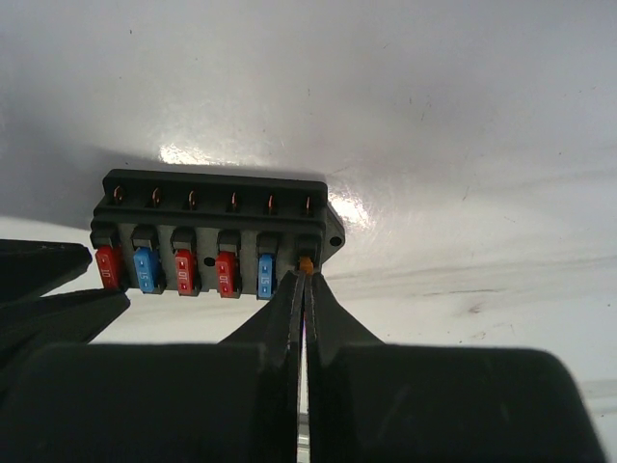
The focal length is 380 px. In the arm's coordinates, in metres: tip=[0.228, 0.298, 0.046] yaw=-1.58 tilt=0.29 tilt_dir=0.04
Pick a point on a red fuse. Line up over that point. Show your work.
Red fuse: at (110, 262)
Going straight down, the gripper lands at: (297, 268)
Offset right in the picture ≈ -0.071 m
Offset up in the picture ≈ 0.008 m
Picture right, in the arm's axes = (cos(yaw), sin(yaw)) = (cos(-1.58), sin(-1.58)) = (-0.009, -1.000)
Picture up, in the arm's axes = (-sin(yaw), cos(yaw)) = (1.000, -0.009)
Move = offset right × picture right + offset up × picture up = -0.071 × (-0.009, -1.000) + 0.008 × (1.000, -0.009) = (0.009, 0.071) m
Goal = tip + move = (0.228, 0.298) + (0.009, 0.071) = (0.237, 0.369) m
Distance to move = √(0.009² + 0.071²) = 0.072 m
Already lined up (within 0.02 m)? 0.072 ≥ 0.02, so no
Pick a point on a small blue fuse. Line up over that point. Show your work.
Small blue fuse: at (145, 258)
Going straight down, the gripper lands at: (297, 268)
Offset right in the picture ≈ -0.057 m
Offset up in the picture ≈ 0.010 m
Picture right, in the arm's axes = (cos(yaw), sin(yaw)) = (cos(-1.58), sin(-1.58)) = (-0.009, -1.000)
Picture up, in the arm's axes = (-sin(yaw), cos(yaw)) = (1.000, -0.009)
Move = offset right × picture right + offset up × picture up = -0.057 × (-0.009, -1.000) + 0.010 × (1.000, -0.009) = (0.011, 0.057) m
Goal = tip + move = (0.228, 0.298) + (0.011, 0.057) = (0.239, 0.355) m
Distance to move = √(0.011² + 0.057²) = 0.058 m
Already lined up (within 0.02 m)? 0.058 ≥ 0.02, so no
